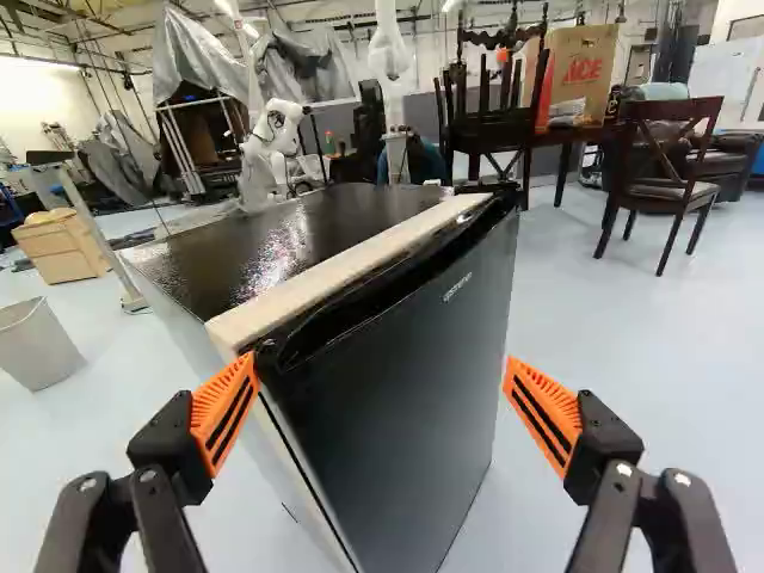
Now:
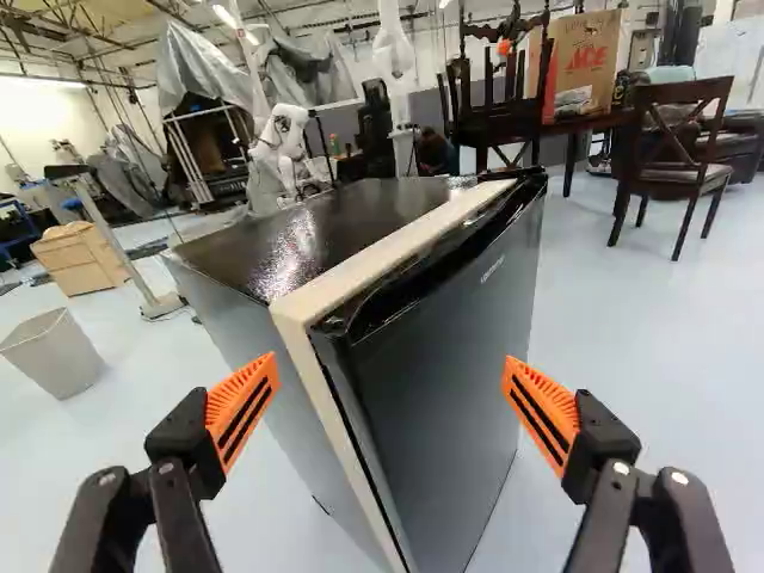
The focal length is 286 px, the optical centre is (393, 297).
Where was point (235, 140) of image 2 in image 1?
[228, 132]
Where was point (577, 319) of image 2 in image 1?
[559, 330]
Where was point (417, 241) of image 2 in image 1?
[374, 258]
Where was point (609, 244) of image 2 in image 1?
[595, 255]
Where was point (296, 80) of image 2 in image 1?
[294, 75]
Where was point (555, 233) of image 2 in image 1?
[542, 242]
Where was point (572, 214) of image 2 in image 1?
[560, 224]
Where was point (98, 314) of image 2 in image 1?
[78, 304]
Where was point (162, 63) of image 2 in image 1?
[159, 51]
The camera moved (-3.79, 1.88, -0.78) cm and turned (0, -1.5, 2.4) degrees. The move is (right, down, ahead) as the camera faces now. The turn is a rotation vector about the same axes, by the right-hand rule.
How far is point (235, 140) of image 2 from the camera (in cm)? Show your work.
Match in image 1: (228, 132)
Lens distortion: small
Corrected for the turn = (228, 132) rotated by (0, 1.5, -2.4) degrees = (231, 141)
Parallax in x = 231 - 235 = -4 px, too small to triangulate
Depth by eye ≈ 449.0 cm
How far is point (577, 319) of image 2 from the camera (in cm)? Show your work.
Match in image 1: (559, 330)
Lens distortion: small
Corrected for the turn = (559, 330) rotated by (0, 1.5, -2.4) degrees = (570, 323)
Parallax in x = 570 - 577 = -7 px, too small to triangulate
Depth by eye ≈ 135.7 cm
